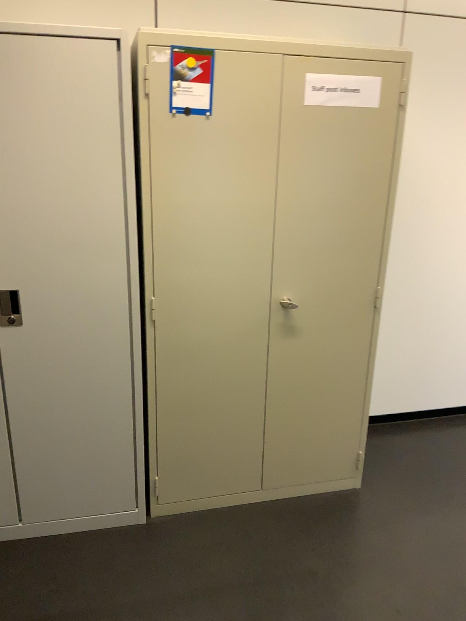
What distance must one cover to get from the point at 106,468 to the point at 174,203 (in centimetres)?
110

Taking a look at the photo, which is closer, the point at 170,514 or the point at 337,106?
the point at 337,106

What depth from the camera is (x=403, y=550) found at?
82.2 inches

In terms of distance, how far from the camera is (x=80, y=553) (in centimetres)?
202

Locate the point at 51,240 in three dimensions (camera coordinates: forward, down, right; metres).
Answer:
(1.77, -0.22, -0.62)

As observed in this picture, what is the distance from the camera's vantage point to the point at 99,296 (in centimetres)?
187

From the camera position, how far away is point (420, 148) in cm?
255

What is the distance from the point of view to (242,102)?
1.80 meters

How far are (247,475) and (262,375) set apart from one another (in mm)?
487

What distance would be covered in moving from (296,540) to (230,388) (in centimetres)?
68

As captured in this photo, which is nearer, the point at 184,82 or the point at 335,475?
the point at 184,82

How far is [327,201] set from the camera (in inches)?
78.2

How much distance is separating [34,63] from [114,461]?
1.47 meters

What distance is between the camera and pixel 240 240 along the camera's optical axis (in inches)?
77.0

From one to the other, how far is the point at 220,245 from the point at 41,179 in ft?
2.17

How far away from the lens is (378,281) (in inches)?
83.5

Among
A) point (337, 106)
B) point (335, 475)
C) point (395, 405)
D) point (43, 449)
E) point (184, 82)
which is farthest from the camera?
point (395, 405)

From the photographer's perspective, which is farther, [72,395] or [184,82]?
[72,395]

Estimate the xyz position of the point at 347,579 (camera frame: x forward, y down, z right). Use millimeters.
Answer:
(1940, 1035, 431)

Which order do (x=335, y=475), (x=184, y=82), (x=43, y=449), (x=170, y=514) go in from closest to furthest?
(x=184, y=82) < (x=43, y=449) < (x=170, y=514) < (x=335, y=475)

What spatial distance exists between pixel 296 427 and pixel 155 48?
1.59 meters

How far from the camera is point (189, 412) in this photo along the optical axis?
6.99ft

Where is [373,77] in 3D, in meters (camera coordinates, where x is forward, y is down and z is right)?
(1.87, -0.82, 0.51)
